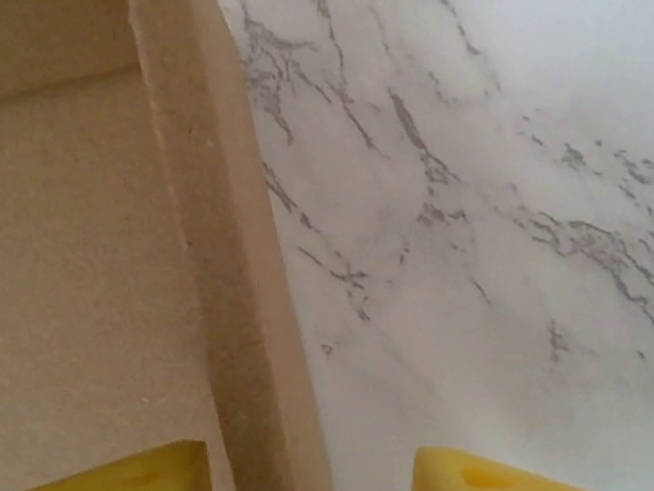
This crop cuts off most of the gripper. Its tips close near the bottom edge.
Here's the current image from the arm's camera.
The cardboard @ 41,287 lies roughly 6.7cm from the fingertips.
